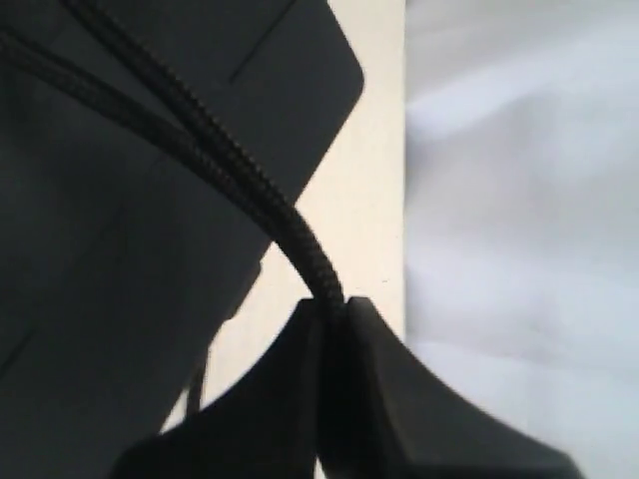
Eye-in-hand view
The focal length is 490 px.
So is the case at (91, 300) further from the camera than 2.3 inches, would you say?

yes

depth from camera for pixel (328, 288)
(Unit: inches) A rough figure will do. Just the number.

4

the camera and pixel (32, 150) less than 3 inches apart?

no

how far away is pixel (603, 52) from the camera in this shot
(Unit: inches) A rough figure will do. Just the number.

13

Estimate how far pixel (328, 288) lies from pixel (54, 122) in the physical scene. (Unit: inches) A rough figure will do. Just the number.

3

